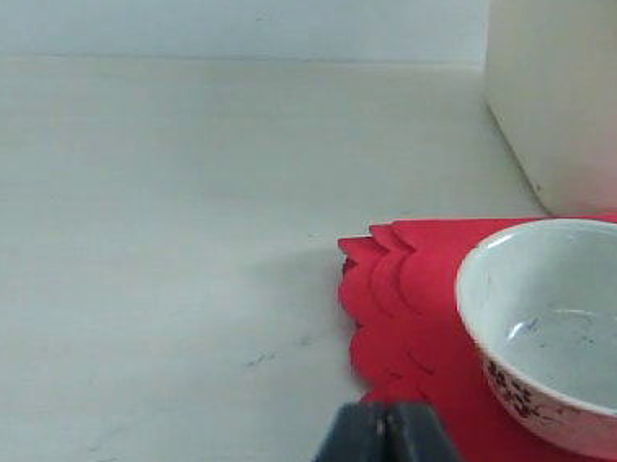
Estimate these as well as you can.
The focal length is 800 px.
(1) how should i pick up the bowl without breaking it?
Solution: grip it gently but firmly by the rim and keep it level, since it could chip if dropped.
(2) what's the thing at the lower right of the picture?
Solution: a white bowl
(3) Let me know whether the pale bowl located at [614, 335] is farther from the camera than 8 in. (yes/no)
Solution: yes
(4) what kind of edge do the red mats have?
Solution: scalloped, wavy edges
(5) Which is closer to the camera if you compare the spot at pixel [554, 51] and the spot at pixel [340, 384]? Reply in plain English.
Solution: The closer one is the spot at pixel [340, 384].
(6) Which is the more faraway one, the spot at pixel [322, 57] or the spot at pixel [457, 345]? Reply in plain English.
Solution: The more distant is the spot at pixel [322, 57].
